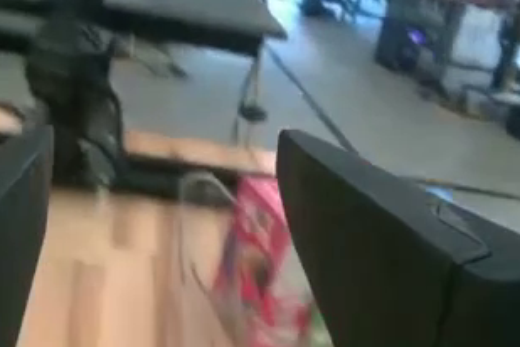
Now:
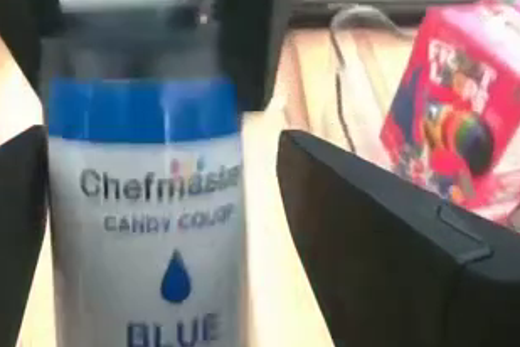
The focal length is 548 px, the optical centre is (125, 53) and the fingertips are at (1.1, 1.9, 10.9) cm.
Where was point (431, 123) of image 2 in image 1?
[242, 262]
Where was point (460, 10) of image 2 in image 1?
[261, 178]
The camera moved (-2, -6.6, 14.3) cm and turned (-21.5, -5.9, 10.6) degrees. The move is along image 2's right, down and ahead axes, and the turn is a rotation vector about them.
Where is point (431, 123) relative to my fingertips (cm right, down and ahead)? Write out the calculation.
Match in image 1: (242, 262)
Lens distortion: small
Without the rotation = (242, 262) rotated by (21.5, 5.9, -10.6) degrees = (311, 22)
Parallax in x = 311 - 431 = -120 px
Pixels from centre = 311 - 125 = 186 px
Depth = (focal length * move right - pixels from centre * move ahead) / parallax = (548 * (-2) - 186 * 14.3) / (-120) = (-1096 - 2659.8) / (-120) = -3755.8 / (-120) = 31.3 cm
Right of the camera ~ 17.7 cm
Down from the camera ~ 4.1 cm
From the fingertips = (right, down, depth) - fingertips = (17.7, 4.1, 31.3) - (1.1, 1.9, 10.9) = (16.6, 2.2, 20.4) cm
Between the fingers? no
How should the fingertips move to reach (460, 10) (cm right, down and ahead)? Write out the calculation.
Match in image 1: (261, 178)
Lens distortion: small
Without the rotation = (261, 178) rotated by (21.5, 5.9, -10.6) degrees = (324, -62)
Parallax in x = 324 - 460 = -136 px
Pixels from centre = 324 - 125 = 199 px
Depth = (focal length * move right - pixels from centre * move ahead) / parallax = (548 * (-2) - 199 * 14.3) / (-136) = (-1096 - 2845.7) / (-136) = -3941.7 / (-136) = 29.0 cm
Right of the camera ~ 17.9 cm
Down from the camera ~ -2.3 cm
From the fingertips = (right, down, depth) - fingertips = (17.9, -2.3, 29.0) - (1.1, 1.9, 10.9) = (16.8, -4.2, 18.1) cm
Between the fingers? no
